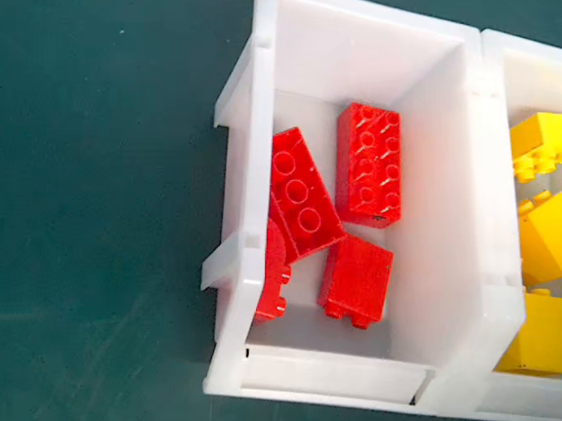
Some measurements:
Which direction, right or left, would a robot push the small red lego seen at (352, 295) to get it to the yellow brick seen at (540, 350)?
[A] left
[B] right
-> [B] right
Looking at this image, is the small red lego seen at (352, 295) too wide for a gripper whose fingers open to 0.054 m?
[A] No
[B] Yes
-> [A] No
